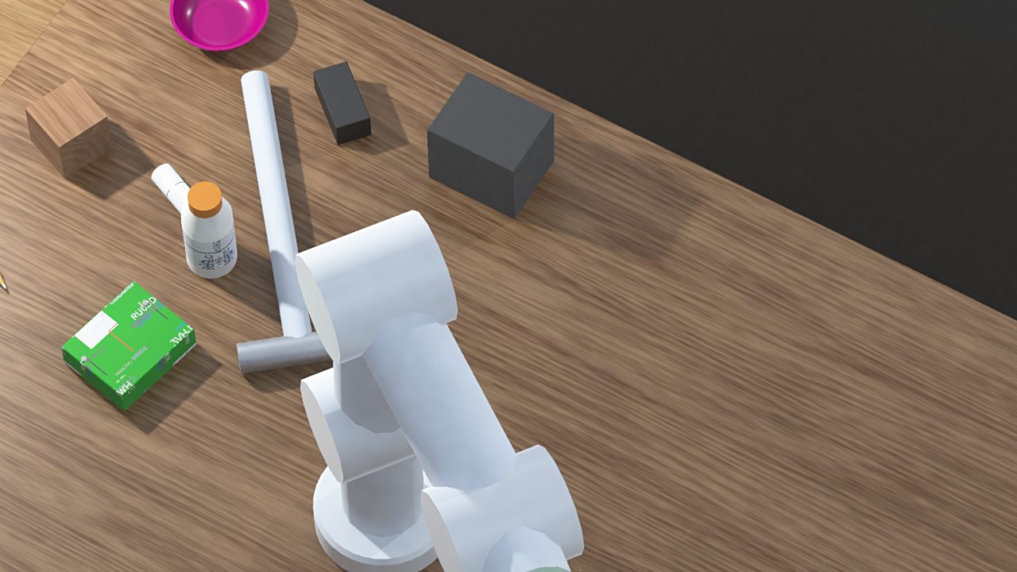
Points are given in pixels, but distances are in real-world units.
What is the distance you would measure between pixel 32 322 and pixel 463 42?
1.021 m

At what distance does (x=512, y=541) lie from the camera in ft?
11.743

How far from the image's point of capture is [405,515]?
12.922 ft

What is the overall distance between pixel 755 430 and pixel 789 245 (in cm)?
19.3

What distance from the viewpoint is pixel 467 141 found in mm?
4106

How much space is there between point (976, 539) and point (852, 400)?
0.171 metres

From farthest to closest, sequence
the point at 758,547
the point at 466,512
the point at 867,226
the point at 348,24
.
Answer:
1. the point at 867,226
2. the point at 348,24
3. the point at 758,547
4. the point at 466,512

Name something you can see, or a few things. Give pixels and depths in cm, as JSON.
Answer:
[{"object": "hammer", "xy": [279, 241], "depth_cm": 412.0}, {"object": "box", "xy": [342, 102], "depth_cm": 418.9}]

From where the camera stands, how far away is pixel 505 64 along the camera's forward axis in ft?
16.406

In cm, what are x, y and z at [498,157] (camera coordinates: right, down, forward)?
(-0.9, -11.4, 409.7)

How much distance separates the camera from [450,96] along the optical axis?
4.131 m

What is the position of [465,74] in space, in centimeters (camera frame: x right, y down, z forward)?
(-3.8, -19.0, 414.3)

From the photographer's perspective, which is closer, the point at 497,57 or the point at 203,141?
the point at 203,141

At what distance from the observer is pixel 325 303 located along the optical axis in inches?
140.98

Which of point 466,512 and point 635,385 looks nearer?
point 466,512

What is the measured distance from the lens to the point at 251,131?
4.188 meters

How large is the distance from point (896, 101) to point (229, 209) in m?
0.853

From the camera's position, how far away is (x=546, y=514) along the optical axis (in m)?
3.592
